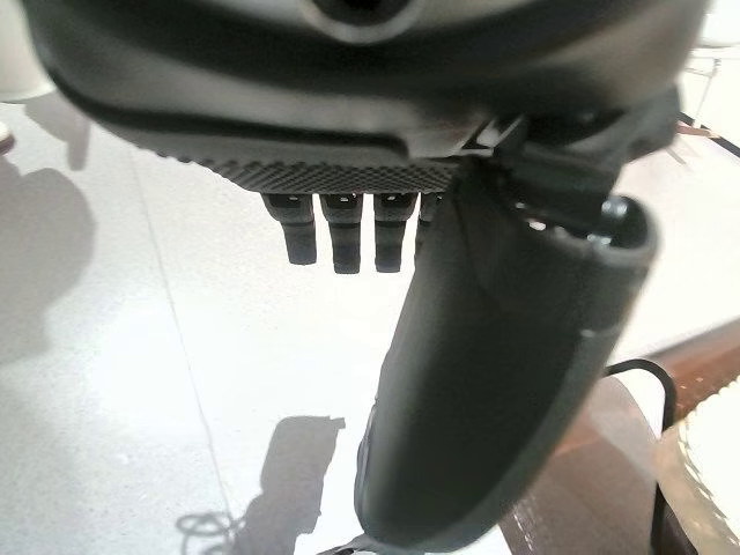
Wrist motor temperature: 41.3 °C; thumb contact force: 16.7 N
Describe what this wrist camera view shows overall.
A black robotic hand with several fingers and a large thumb fills the upper and central part of the view. Below it is a pale, brightly lit surface with shadows on it. At the right are a brown surface, a black cable and part of a cream-coloured object with a textured edge.
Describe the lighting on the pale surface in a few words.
Very bright, overexposed, with distinct shadows.
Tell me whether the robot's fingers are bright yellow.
No, the fingers are black.
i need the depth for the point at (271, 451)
56.6 cm or so.
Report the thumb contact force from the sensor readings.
The thumb contact force is 16.7 N.
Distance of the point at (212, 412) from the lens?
57.6 cm or so.
